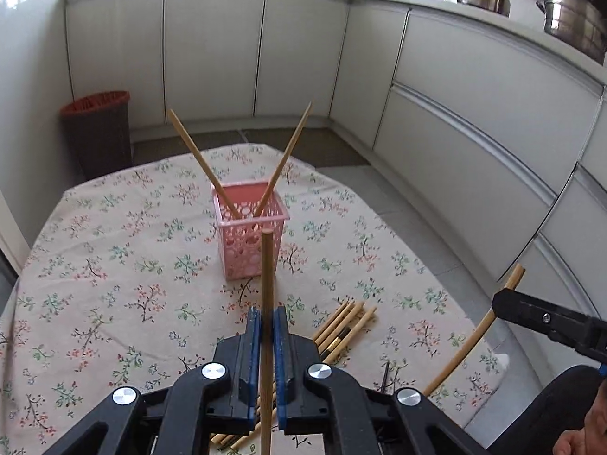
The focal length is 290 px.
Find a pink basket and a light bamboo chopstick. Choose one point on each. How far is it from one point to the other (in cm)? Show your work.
Pink basket: at (239, 242), depth ≈ 31.7 cm
Light bamboo chopstick: at (172, 115), depth ≈ 29.1 cm
Offset across the image ≈ 16.6 cm
Depth offset = 31.7 - 29.1 = 2.6 cm
Straight-line distance = √(offset across the image² + depth offset²) = √(16.6² + 2.6²) = 16.8 cm
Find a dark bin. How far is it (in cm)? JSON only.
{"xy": [95, 123], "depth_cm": 74.3}
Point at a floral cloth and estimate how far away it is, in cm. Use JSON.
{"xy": [123, 294], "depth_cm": 32.5}
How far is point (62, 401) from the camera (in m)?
0.213
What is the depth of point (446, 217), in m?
0.811
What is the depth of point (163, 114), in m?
1.077
